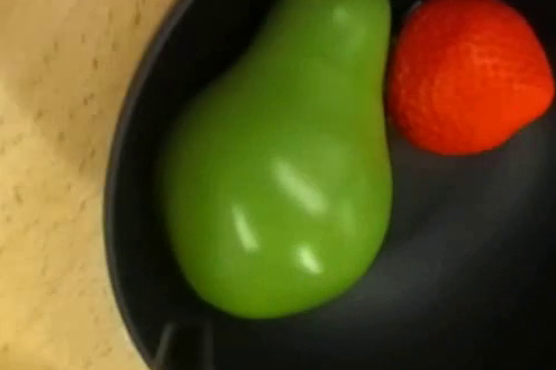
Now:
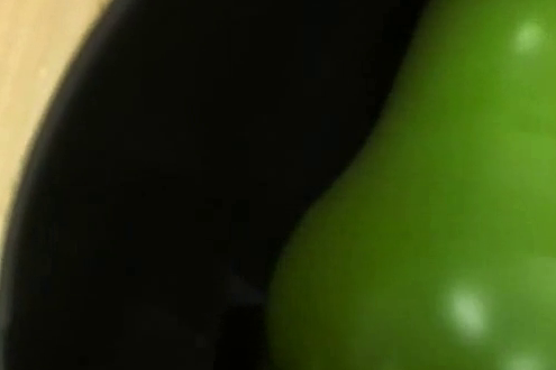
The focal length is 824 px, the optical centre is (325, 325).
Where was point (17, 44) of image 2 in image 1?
out of view
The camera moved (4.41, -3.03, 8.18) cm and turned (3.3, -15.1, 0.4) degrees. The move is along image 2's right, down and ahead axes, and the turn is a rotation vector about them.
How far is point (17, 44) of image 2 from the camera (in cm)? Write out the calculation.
Match in image 1: out of view, so can't triangulate
Depth ~ 15.0 cm
